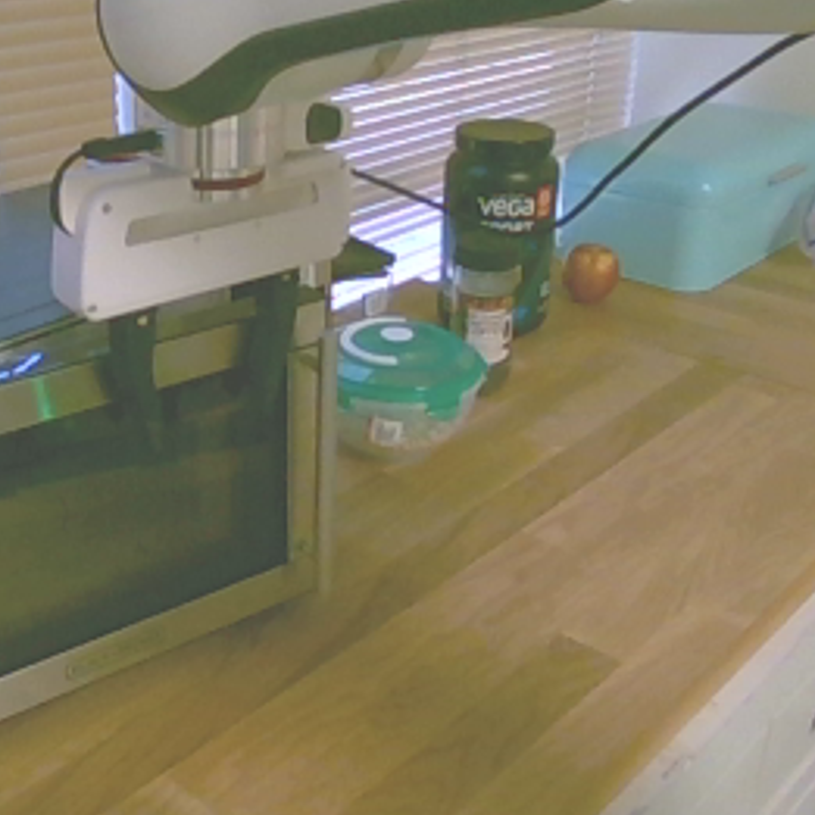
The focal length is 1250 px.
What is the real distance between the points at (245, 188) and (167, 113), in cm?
14.4
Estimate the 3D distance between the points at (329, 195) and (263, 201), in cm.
5.0
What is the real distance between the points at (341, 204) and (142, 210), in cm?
14.7
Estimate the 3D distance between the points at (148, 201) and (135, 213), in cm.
1.0
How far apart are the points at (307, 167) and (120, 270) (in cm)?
13.1
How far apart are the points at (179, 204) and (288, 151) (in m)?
0.068
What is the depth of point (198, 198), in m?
0.698
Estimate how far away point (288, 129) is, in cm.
69.2
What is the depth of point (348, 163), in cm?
75.1
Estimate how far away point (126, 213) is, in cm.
67.1
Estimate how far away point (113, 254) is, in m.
0.675
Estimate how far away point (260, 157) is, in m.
0.682
